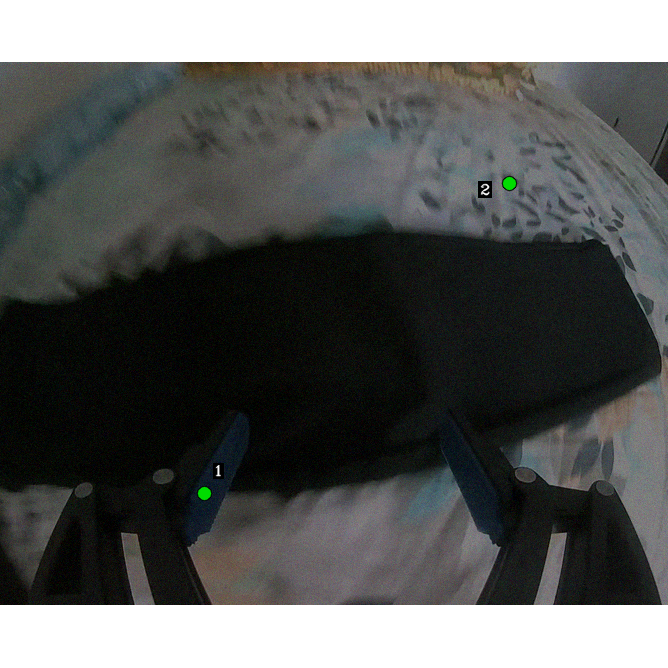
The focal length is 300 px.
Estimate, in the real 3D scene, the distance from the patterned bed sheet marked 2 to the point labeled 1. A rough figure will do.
13 in.

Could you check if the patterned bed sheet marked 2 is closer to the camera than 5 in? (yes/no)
No.

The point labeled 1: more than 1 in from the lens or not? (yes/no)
Yes.

